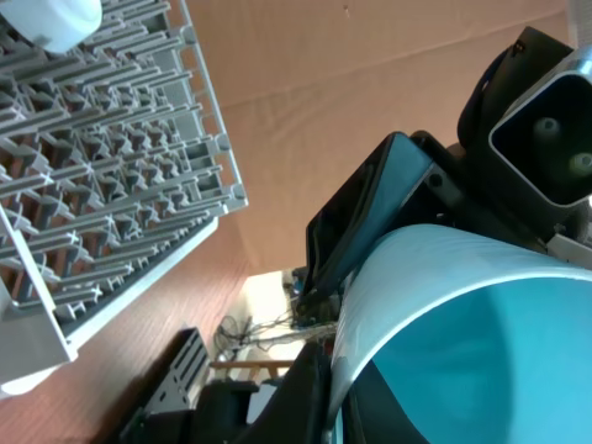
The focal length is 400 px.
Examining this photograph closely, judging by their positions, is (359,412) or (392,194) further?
(392,194)

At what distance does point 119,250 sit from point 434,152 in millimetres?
466

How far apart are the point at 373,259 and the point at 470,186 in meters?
0.074

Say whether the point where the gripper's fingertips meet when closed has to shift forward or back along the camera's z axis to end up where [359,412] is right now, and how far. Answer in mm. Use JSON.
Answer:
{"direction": "back", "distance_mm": 32}

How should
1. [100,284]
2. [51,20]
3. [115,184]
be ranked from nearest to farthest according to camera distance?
[51,20] → [100,284] → [115,184]

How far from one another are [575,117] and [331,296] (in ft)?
0.354

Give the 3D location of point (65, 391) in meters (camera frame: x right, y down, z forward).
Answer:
(-0.235, 0.174, 0.430)

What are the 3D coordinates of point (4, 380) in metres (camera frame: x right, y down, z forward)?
(-0.229, 0.125, 0.335)

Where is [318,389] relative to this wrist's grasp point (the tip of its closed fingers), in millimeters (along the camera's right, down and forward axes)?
(-3, -4, -22)

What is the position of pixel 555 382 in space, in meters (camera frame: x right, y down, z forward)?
(0.073, 0.046, 0.106)

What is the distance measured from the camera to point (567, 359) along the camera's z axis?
4.02 inches

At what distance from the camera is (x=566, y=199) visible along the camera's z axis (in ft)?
0.484

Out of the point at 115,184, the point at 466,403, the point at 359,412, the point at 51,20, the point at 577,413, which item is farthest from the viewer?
the point at 115,184

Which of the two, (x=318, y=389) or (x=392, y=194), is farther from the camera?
(x=392, y=194)

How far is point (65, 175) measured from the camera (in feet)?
1.307

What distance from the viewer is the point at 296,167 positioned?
36.04 inches

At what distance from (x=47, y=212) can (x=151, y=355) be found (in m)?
0.242

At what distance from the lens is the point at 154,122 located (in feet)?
2.234

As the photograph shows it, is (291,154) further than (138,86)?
Yes

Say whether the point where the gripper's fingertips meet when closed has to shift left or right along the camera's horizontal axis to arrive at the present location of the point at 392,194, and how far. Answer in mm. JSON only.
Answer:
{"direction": "right", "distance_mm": 30}

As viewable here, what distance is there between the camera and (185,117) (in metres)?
0.734

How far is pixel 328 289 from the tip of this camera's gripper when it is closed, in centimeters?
5.7

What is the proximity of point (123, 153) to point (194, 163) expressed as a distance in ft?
0.621

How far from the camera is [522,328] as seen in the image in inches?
4.42

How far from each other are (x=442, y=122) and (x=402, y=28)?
0.206 metres

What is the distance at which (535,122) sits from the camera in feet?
0.458

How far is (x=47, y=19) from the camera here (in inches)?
16.14
